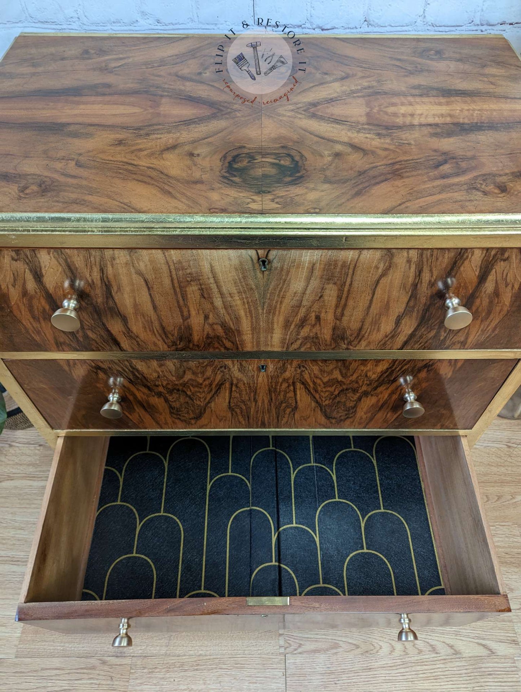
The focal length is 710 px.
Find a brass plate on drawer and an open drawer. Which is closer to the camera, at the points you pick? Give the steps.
Brass plate on drawer: pixel (267, 600), depth: about 97.3 cm
Open drawer: pixel (277, 591), depth: about 119.4 cm
Depths: 97.3 < 119.4
Answer: brass plate on drawer
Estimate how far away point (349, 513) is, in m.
1.26
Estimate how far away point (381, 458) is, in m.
1.32
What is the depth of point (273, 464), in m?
1.31
